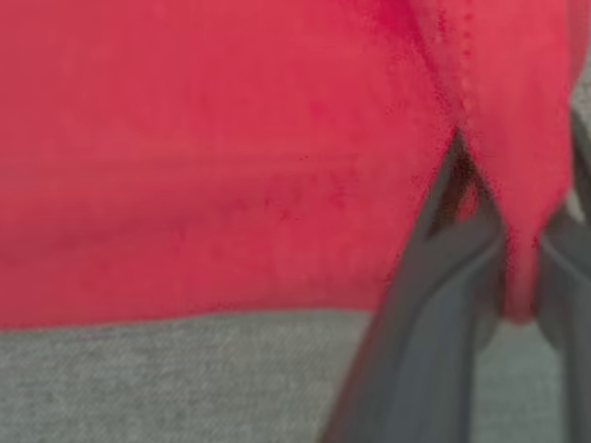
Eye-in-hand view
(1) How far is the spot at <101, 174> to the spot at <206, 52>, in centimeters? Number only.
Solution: 2.7
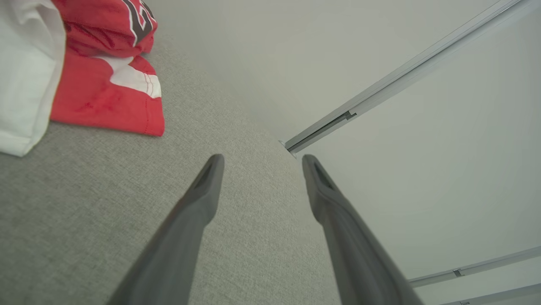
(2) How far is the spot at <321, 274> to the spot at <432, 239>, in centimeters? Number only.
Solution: 95.2
